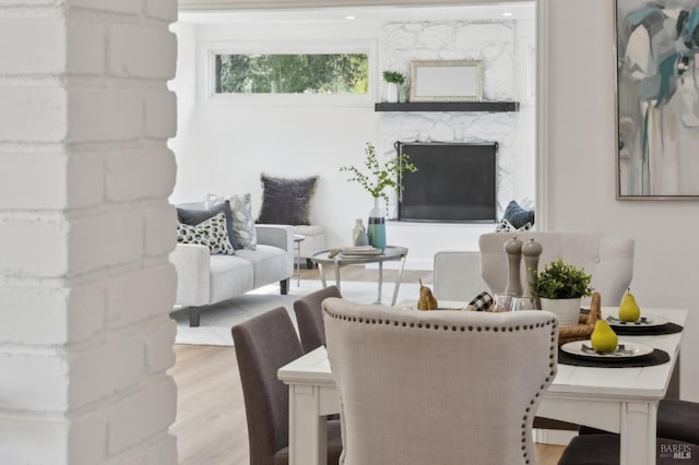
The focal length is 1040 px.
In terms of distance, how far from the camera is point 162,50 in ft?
4.79

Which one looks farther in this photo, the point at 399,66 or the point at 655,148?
the point at 399,66

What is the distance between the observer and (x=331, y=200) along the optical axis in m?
11.5

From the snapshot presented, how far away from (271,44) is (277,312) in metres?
8.94

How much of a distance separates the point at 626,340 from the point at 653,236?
196cm

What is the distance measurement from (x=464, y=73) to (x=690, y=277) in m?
6.48

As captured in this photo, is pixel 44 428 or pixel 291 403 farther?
pixel 291 403

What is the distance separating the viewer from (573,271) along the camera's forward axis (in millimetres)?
3086

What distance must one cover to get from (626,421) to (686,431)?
0.71 metres

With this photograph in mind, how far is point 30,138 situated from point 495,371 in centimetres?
105

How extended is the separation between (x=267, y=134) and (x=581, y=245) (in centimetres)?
805

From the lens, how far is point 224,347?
6898 mm

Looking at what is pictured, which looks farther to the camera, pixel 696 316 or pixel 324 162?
pixel 324 162

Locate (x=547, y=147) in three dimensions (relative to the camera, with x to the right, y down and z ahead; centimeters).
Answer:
(92, -39, 487)

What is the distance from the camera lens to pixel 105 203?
4.39 feet

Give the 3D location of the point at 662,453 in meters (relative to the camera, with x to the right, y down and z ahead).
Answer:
(0.83, 0.59, 2.78)

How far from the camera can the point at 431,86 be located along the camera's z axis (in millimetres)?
11102

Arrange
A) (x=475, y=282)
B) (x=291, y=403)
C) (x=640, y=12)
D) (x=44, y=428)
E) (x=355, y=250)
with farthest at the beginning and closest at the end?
(x=355, y=250), (x=475, y=282), (x=640, y=12), (x=291, y=403), (x=44, y=428)

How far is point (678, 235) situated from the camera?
189 inches

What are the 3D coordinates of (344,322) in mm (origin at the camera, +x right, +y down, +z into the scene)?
(-10, 180, 2082)

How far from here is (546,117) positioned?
4.86 meters

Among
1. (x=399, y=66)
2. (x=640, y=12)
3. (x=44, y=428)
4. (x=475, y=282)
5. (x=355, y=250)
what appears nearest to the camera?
(x=44, y=428)

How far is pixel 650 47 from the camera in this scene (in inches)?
185
